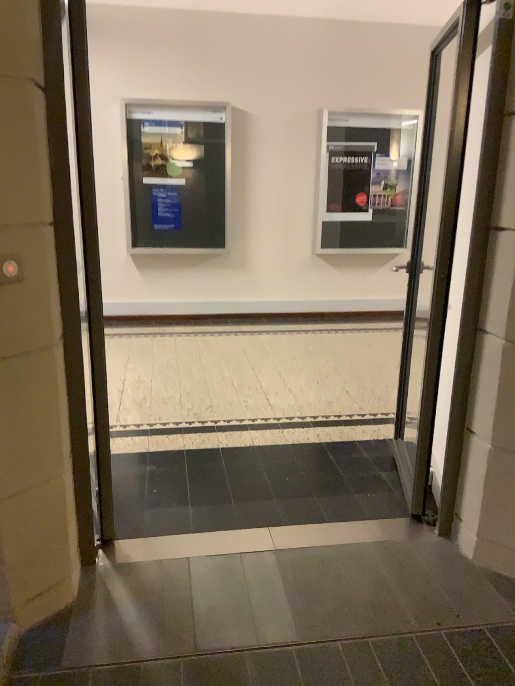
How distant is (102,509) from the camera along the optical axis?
7.46ft

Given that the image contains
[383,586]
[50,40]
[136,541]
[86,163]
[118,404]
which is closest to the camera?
[50,40]

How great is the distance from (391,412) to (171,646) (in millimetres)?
2273

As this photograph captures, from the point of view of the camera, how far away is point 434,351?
2389 mm

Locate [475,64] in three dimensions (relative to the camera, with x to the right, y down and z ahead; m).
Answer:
(0.77, -0.95, 2.00)

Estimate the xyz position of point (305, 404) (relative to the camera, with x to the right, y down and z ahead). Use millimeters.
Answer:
(334, 468, 3855)

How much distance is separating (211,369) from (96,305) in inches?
96.7

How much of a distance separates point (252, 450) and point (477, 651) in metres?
1.59

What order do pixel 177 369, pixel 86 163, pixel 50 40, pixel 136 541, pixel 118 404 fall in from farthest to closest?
pixel 177 369 → pixel 118 404 → pixel 136 541 → pixel 86 163 → pixel 50 40

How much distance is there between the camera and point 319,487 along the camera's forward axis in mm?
2818

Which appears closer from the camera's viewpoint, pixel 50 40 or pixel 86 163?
pixel 50 40

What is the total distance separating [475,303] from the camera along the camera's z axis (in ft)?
7.19

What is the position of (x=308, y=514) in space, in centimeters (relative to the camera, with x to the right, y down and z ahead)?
(23, 81, 257)

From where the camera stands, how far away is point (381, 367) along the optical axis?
4625mm

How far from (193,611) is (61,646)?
1.41 ft

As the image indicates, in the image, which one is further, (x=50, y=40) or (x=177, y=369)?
(x=177, y=369)

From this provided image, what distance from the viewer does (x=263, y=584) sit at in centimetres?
211

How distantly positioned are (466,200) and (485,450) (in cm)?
95

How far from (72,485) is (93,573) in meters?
0.37

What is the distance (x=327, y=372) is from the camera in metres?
4.49

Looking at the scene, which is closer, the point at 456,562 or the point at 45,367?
the point at 45,367

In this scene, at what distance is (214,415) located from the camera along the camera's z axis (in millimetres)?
3639

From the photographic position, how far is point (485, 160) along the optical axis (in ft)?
6.68
